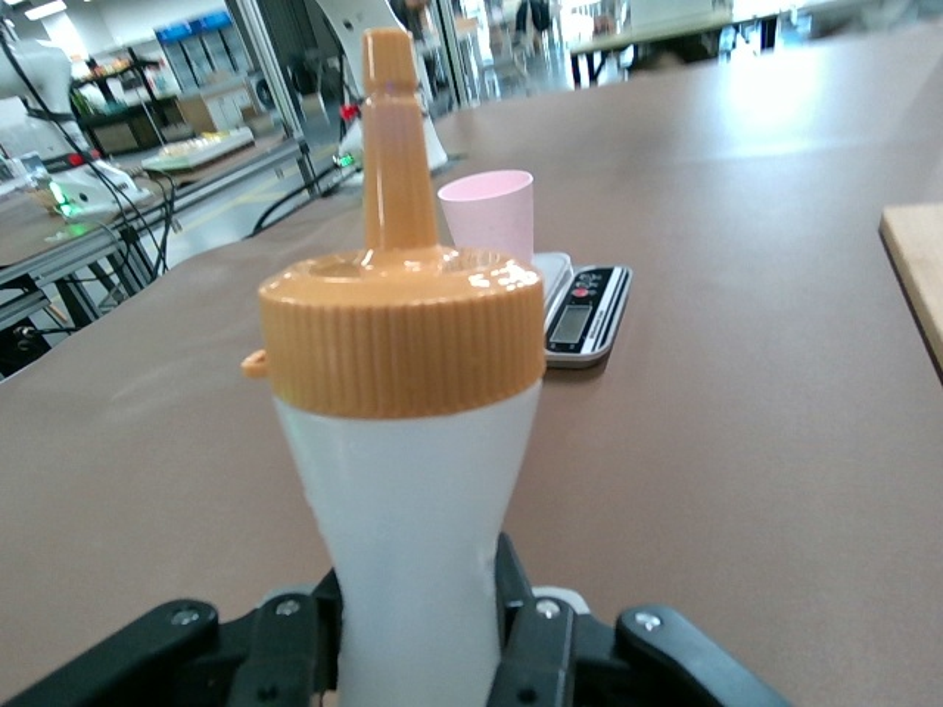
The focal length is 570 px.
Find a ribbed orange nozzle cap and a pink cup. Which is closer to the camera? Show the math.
Ribbed orange nozzle cap: at (404, 327), depth ~ 8.2 cm
Pink cup: at (486, 205), depth ~ 42.8 cm
Depths: 8.2 < 42.8
Answer: ribbed orange nozzle cap
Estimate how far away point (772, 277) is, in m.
0.484
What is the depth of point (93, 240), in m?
1.320
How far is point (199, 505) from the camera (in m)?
0.387
